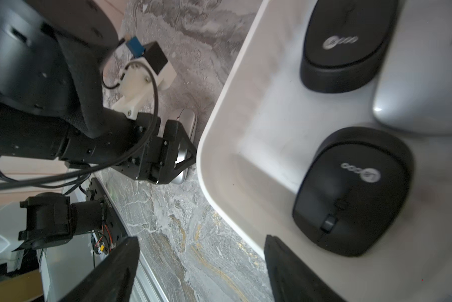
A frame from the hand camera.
Input: Picture a shutter sliding up over the image from the bottom. Which gets covered first: the grey mouse at (400, 88) or the black mouse at (353, 189)?
[A] the grey mouse
[B] the black mouse
Output: B
Input: Which side of the grey mouse at (400, 88) is its near side to the gripper, right or left, as the camera sees it?
[A] left
[B] right
Output: A
Input: If you pan a magnifier upward starting at the photo's bottom edge, which of the grey mouse at (400, 88) or the black mouse at (353, 189) does it pass over first?
[A] the black mouse
[B] the grey mouse
Output: A
Input: Assuming grippers parked at each side edge of the image and the closer one picks things up, will the right gripper pick up the grey mouse at (400, 88)?
[A] no
[B] yes
Output: B
